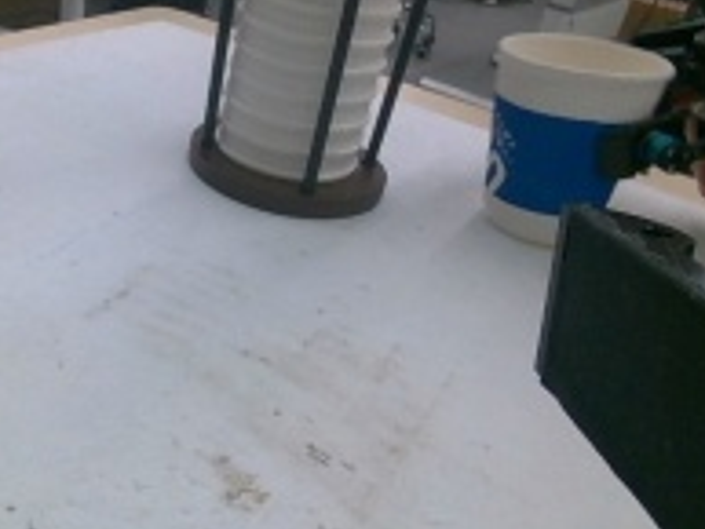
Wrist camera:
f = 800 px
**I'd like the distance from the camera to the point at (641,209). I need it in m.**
0.520 m

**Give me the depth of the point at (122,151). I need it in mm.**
412 mm

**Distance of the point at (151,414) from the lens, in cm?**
24.9 cm

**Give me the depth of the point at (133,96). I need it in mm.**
487 mm

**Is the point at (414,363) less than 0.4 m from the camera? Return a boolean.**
true

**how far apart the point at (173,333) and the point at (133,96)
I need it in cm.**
25.0 cm

